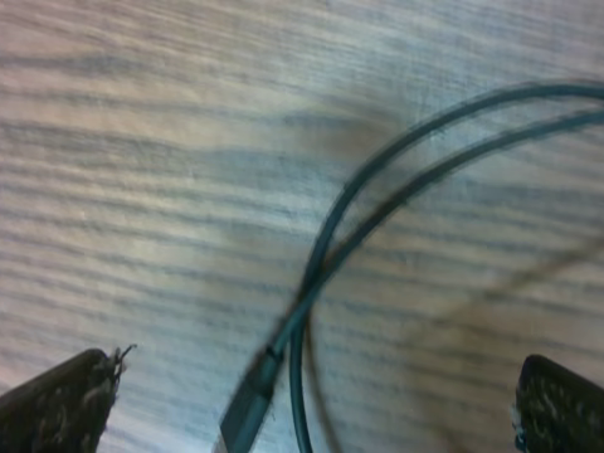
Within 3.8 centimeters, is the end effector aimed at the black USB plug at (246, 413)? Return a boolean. False
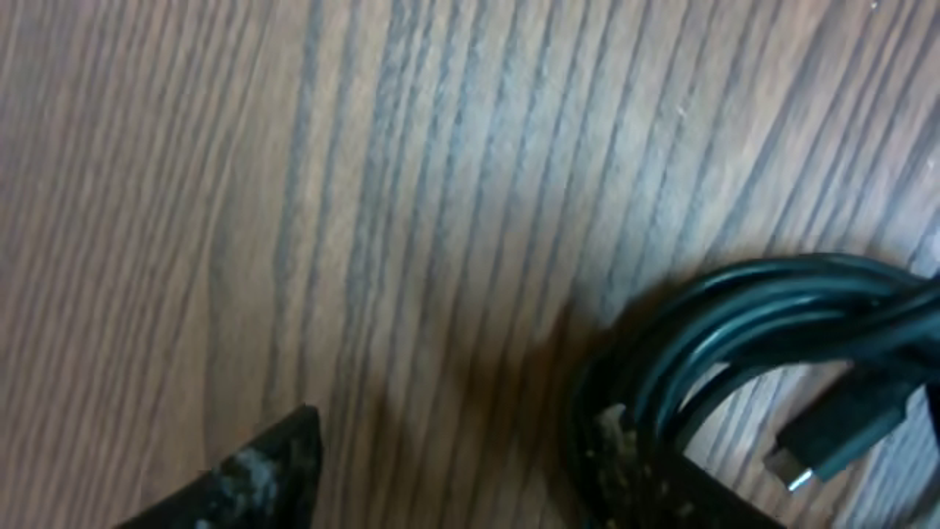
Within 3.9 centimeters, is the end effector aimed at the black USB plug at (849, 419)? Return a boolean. False
